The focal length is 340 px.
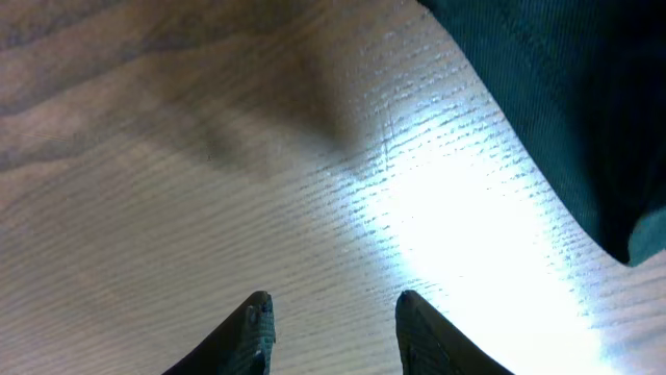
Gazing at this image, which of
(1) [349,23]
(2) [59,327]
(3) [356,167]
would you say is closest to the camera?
(1) [349,23]

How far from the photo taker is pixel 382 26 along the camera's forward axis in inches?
3.88

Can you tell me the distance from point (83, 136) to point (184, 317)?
0.092 metres

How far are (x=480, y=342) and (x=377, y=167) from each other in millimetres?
106

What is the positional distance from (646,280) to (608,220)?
4.3cm

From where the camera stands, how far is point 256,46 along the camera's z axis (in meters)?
0.103

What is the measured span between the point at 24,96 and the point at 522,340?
0.225 m

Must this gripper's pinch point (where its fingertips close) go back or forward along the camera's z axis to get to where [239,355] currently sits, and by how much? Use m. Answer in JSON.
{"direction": "back", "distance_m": 0.030}

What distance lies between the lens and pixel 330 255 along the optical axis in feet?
0.457

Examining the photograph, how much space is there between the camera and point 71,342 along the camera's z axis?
173 millimetres

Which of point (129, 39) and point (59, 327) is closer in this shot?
point (129, 39)

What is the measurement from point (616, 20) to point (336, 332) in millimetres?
156

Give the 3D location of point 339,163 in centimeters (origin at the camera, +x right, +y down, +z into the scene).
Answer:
(0.1, -0.9, 12.0)

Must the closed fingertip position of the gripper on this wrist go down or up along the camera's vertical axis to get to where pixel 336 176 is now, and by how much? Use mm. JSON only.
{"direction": "up", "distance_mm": 38}

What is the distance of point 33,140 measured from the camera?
4.72 inches

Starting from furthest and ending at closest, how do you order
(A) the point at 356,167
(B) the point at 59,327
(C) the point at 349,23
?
(B) the point at 59,327 → (A) the point at 356,167 → (C) the point at 349,23

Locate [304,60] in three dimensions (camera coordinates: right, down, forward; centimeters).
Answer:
(-1.0, -3.9, 10.4)

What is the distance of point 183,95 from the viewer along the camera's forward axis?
110 millimetres

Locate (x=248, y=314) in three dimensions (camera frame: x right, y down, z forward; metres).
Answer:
(-0.020, 0.028, 0.076)

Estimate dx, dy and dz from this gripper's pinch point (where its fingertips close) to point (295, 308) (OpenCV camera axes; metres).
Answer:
(-0.018, 0.022, 0.060)

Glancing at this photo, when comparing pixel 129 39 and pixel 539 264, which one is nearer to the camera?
pixel 129 39

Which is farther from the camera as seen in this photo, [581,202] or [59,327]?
[59,327]

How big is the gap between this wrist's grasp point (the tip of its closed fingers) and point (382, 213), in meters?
0.045

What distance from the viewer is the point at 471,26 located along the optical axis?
0.315 ft

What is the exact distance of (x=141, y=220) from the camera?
13.5 cm

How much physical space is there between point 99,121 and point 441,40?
11.6 cm

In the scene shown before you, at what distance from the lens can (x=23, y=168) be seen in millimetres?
126
